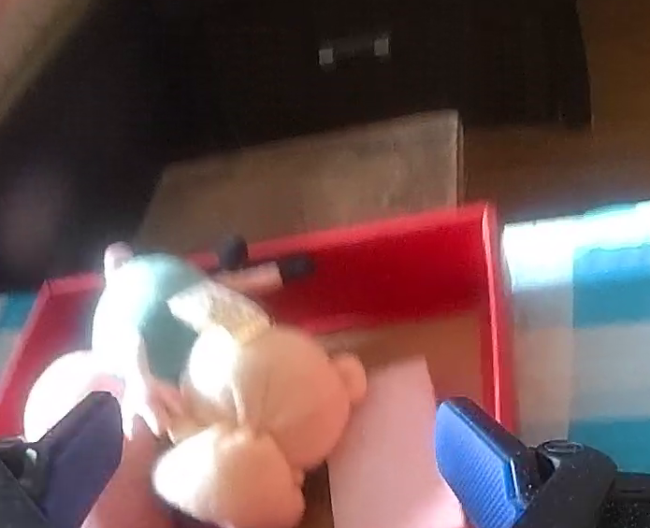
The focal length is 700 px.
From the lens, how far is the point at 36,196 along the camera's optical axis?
0.706 metres

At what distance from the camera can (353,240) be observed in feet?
1.189

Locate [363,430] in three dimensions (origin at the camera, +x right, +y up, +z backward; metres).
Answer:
(0.019, -0.081, -0.335)

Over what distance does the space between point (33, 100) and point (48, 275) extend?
19.4 centimetres

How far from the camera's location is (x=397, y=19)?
758mm

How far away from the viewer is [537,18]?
713 mm

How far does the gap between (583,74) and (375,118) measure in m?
0.272

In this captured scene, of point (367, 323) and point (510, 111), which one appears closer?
point (367, 323)

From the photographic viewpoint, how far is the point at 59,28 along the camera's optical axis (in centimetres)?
74.4

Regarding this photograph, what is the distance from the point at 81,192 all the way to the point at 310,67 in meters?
0.318

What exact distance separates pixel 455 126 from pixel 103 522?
0.381 metres

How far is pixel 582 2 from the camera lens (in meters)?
0.998

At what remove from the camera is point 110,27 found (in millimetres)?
816

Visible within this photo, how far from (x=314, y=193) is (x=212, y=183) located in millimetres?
104

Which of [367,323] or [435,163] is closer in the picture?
[367,323]

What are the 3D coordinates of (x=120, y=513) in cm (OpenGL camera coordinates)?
(-9.6, -12.0, -30.8)

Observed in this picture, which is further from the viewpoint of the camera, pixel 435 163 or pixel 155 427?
pixel 435 163

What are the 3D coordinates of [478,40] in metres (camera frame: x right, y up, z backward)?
(0.178, 0.253, -0.756)

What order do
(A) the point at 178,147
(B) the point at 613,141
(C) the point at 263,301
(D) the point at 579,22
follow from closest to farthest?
(C) the point at 263,301
(D) the point at 579,22
(B) the point at 613,141
(A) the point at 178,147

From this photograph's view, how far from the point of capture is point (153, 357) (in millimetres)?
325

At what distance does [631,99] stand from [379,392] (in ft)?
2.196

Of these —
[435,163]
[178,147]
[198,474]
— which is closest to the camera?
[198,474]

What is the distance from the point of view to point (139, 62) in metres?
0.869
